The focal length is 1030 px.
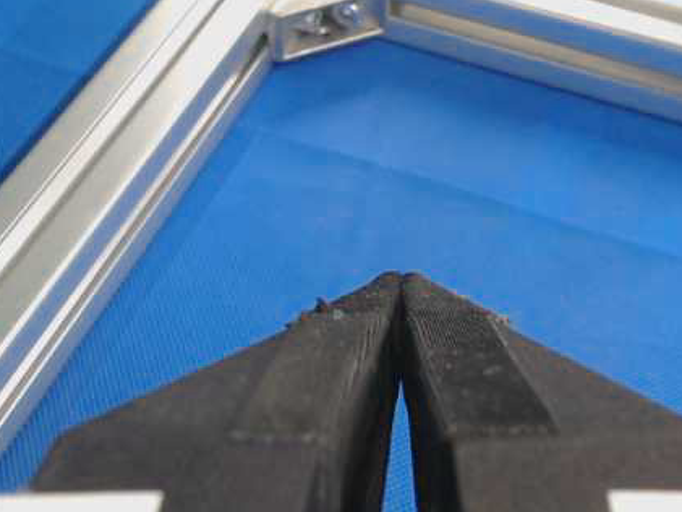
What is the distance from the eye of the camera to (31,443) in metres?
0.24

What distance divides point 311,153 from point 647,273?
10.2cm

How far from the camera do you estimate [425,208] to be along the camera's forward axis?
29.2 centimetres

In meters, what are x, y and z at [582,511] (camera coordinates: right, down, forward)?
(0.016, 0.017, 0.069)

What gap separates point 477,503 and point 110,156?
0.716 ft

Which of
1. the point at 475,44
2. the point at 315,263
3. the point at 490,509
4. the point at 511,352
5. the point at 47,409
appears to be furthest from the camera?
the point at 475,44

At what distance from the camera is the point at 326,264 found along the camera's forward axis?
278 millimetres

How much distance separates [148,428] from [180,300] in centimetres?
19.0

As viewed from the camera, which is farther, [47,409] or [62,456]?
[47,409]

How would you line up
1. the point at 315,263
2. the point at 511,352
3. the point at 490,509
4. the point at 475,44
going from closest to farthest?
1. the point at 490,509
2. the point at 511,352
3. the point at 315,263
4. the point at 475,44

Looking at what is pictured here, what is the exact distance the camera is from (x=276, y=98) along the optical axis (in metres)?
0.32

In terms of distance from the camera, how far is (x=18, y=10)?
0.35 metres

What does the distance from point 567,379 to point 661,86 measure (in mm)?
240

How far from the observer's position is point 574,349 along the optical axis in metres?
0.26

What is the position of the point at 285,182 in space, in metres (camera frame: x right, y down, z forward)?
(-0.016, -0.021, 0.298)

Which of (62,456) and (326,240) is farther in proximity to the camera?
(326,240)

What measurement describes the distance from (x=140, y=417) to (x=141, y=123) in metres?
0.20

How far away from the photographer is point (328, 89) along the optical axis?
1.064ft

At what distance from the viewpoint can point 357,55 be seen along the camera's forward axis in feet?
1.10

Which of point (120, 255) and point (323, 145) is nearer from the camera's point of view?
point (120, 255)

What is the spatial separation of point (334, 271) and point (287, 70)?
0.08 m

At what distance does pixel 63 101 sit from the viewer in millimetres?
319

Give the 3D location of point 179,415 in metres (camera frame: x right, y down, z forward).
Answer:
(-0.013, 0.013, 0.086)
